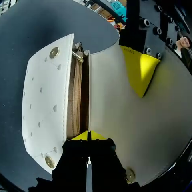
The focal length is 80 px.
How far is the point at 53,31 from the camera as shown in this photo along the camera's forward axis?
18.6 centimetres

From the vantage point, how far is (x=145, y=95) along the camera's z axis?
0.217ft

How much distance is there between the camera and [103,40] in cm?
35.9

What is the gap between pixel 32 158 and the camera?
0.120 meters

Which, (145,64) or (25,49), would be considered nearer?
(145,64)

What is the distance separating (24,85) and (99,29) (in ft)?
1.427

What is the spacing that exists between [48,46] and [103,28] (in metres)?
0.437

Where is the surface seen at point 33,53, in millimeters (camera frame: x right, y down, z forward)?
(-155, -112, 150)

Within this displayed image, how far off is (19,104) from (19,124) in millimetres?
46

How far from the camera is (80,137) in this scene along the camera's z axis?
8.8cm

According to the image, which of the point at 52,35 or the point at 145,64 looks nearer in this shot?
the point at 145,64

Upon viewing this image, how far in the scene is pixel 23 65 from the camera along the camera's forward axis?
0.133 m

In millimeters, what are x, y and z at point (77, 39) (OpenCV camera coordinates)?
(-61, -203, 250)

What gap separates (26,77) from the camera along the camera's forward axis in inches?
5.11

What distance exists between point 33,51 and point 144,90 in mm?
242

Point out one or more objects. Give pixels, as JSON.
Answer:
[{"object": "tan zip strip", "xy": [75, 100]}]

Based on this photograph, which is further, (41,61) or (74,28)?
(74,28)

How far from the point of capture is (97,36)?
0.325 m
